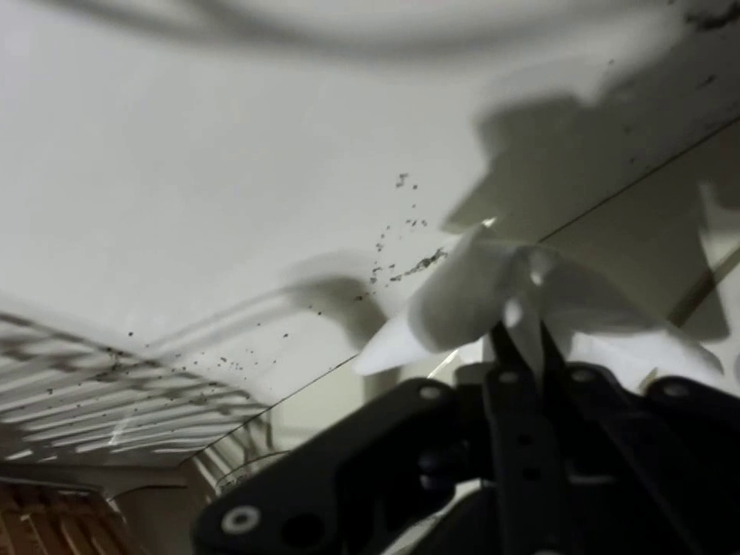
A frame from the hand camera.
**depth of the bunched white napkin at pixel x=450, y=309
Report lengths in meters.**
Roughly 0.147 m

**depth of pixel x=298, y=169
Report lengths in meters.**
Roughly 0.164 m

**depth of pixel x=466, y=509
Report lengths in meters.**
Roughly 0.088 m

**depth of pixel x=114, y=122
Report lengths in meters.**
Roughly 0.138 m

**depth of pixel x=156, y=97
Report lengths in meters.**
Roughly 0.135 m

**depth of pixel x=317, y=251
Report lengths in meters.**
Roughly 0.199 m

